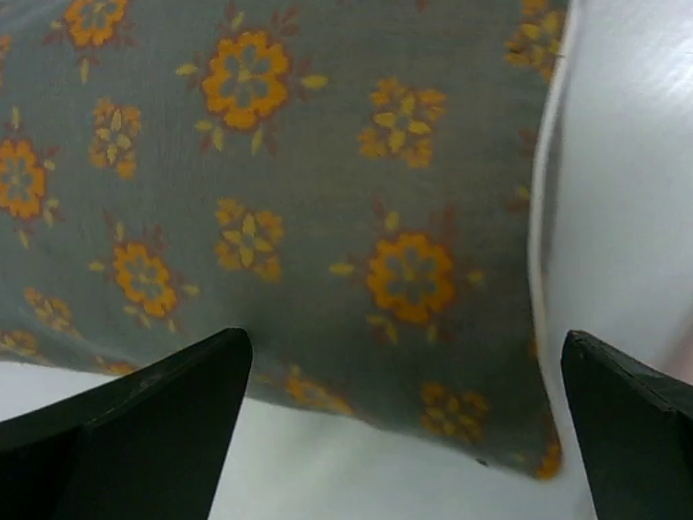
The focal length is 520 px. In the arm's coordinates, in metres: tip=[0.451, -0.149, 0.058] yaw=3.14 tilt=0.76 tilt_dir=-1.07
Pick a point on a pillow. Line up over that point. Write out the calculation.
Pillow: pixel (266, 144)
Where the gripper would land: (387, 331)
Offset right in the picture ≈ -0.025 m
Offset up in the picture ≈ 0.053 m
Picture right, in the arm's axes = (cos(yaw), sin(yaw)) = (cos(3.14), sin(3.14)) = (-1.000, 0.002)
Picture up, in the arm's axes = (-sin(yaw), cos(yaw)) = (-0.002, -1.000)
Move = offset right · picture right + offset up · picture up = -0.025 · (-1.000, 0.002) + 0.053 · (-0.002, -1.000) = (0.025, -0.053) m
Goal = tip + move = (0.451, -0.149) + (0.025, -0.053) = (0.476, -0.202) m
Distance to move = √(0.025² + (-0.053)²) = 0.059 m
Lined up to begin with (within 0.02 m)? 0.059 ≥ 0.02, so no
